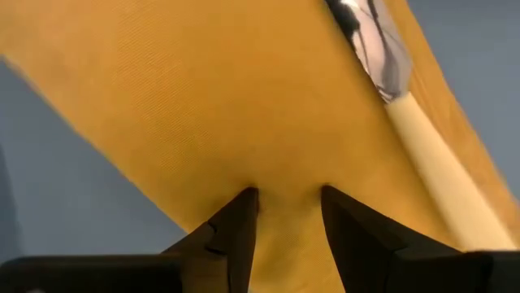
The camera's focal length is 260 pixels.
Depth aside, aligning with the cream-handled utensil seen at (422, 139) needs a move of 5.2 centimetres to the right and 2.4 centimetres up.
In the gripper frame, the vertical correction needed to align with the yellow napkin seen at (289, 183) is 0.7 centimetres up.
